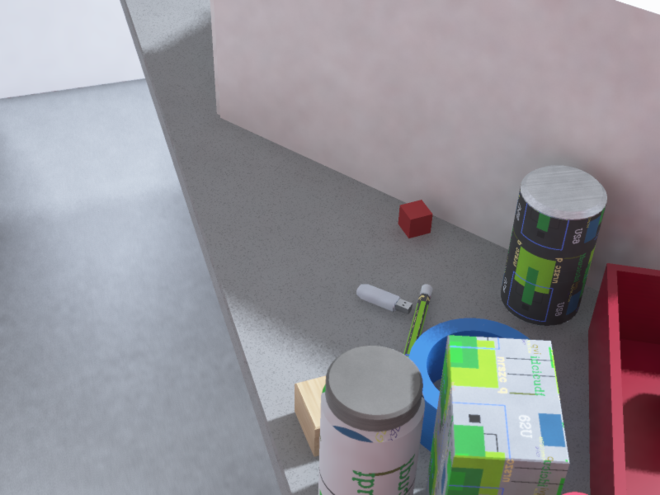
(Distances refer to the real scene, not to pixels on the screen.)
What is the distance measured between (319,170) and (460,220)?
0.154m

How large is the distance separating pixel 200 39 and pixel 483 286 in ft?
1.634

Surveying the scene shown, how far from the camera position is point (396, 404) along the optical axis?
59.4 centimetres

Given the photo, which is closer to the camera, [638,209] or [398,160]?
[638,209]

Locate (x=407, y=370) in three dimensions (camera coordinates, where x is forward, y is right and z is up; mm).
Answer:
(615, 48, -75)

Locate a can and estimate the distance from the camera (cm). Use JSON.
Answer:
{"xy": [552, 244], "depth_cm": 76.9}

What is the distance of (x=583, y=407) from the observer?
2.515 feet

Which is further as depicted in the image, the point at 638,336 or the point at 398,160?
the point at 398,160

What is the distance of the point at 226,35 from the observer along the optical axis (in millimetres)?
977

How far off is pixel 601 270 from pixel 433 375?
0.186 m

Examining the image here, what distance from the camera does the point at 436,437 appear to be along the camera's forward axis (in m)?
0.649

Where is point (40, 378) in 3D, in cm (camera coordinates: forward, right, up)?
(177.0, -50.9, -23.0)

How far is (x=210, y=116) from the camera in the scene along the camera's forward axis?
3.445 feet

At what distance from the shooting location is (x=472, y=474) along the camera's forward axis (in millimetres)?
548

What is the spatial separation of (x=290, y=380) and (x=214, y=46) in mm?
384

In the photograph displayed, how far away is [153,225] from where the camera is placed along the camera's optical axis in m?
2.089

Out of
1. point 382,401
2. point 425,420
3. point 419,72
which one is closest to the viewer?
point 382,401

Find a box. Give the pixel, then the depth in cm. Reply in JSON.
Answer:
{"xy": [497, 420], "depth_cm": 55.7}

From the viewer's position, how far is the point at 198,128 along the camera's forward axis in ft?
3.392
